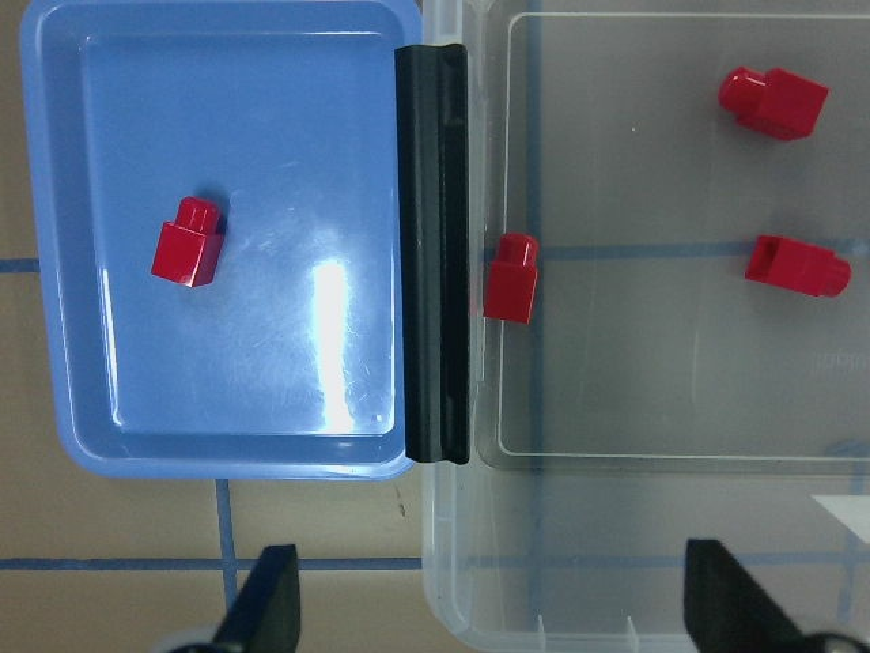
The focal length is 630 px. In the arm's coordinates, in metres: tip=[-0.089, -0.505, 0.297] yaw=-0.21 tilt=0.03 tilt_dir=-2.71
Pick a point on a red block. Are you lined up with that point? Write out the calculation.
Red block: at (778, 102)
Going straight down, the gripper lands at: (474, 425)
Gap right in the image ≈ 0.192 m
Gap up in the image ≈ 0.161 m
Image right, in the arm's axes = (cos(yaw), sin(yaw)) = (cos(-0.21), sin(-0.21)) = (0.978, -0.208)
Image up, in the arm's axes = (-sin(yaw), cos(yaw)) = (0.208, 0.978)
Move = gap right × image right + gap up × image up = 0.192 × (0.978, -0.208) + 0.161 × (0.208, 0.978) = (0.221, 0.118) m
New position = tip + move = (-0.089, -0.505) + (0.221, 0.118) = (0.132, -0.387) m
Distance to move = √(0.221² + 0.118²) = 0.251 m
Lined up (within 0.02 m)? 0.251 ≥ 0.02, so no
